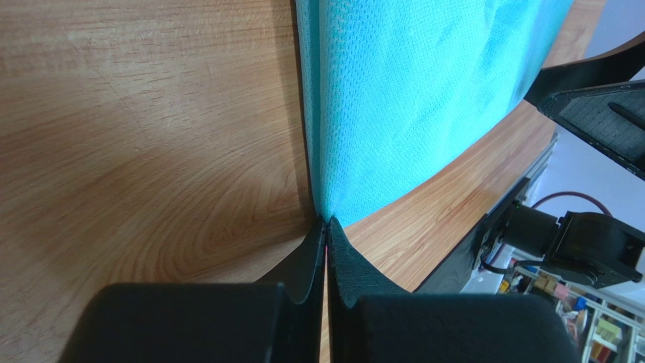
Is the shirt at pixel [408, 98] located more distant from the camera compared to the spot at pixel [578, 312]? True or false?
false
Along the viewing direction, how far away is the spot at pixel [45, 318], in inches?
3.2 in
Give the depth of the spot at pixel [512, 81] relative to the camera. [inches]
8.7 in
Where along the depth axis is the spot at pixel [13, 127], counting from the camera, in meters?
0.063 m
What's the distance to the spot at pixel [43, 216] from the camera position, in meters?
0.072 m
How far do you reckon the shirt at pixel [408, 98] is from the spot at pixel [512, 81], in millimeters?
120 mm
